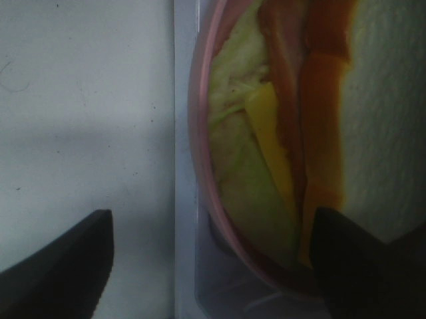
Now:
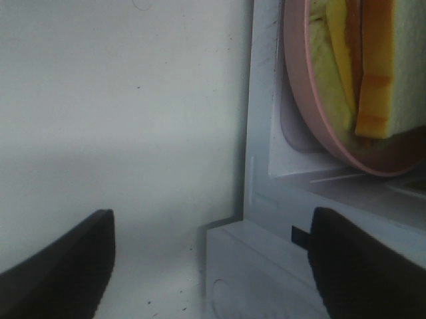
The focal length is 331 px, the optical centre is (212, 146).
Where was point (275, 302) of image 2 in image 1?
out of view
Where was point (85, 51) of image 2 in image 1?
out of view
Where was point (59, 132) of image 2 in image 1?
out of view
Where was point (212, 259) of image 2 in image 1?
out of view
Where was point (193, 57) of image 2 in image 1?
[99, 138]
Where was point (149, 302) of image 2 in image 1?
out of view
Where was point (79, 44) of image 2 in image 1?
out of view
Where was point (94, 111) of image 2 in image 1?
out of view
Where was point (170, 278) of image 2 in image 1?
out of view
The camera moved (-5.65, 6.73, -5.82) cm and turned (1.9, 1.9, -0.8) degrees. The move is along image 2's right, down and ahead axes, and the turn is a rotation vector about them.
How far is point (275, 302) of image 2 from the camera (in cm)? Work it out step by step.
In image 1: out of view, so can't triangulate
Depth by eye ≈ 19.0 cm
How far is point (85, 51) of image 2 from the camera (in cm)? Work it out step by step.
In image 1: out of view, so can't triangulate
Depth by eye ≈ 20.8 cm
